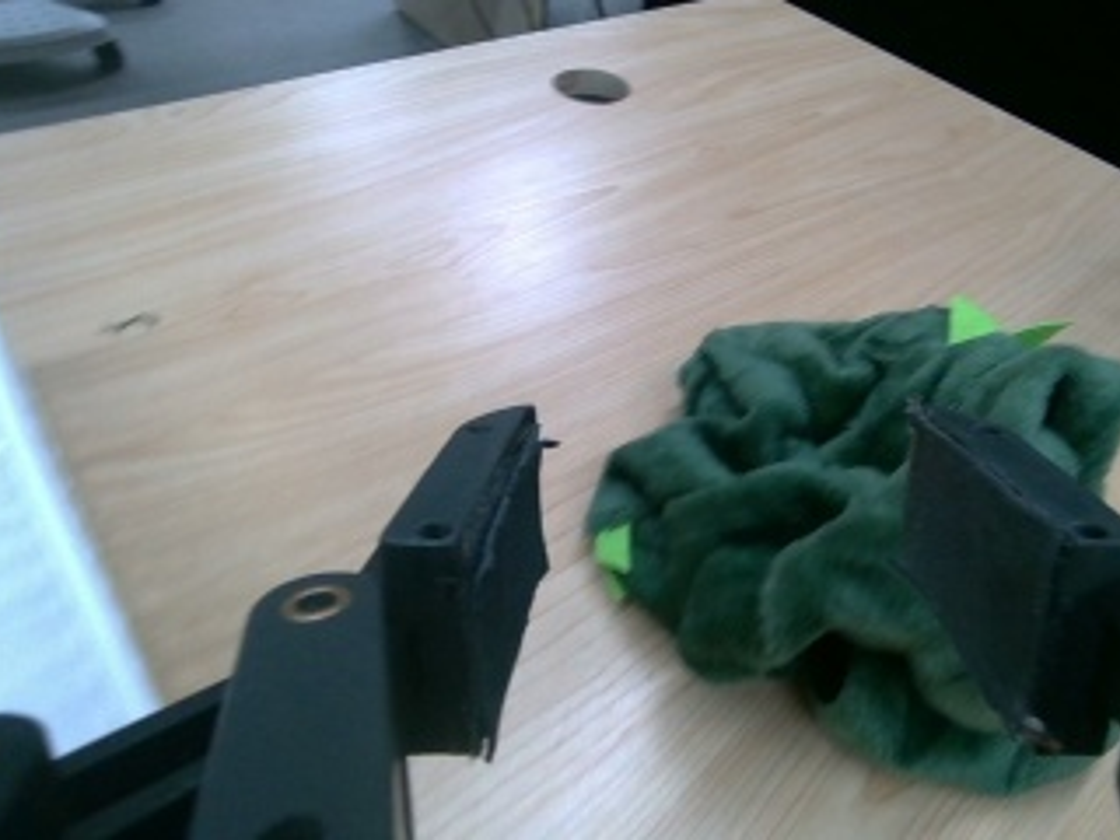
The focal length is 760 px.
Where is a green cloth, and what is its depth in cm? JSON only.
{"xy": [754, 495], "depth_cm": 21.5}
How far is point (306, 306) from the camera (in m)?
0.32
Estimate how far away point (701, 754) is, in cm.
21.4
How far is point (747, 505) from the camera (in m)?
0.22
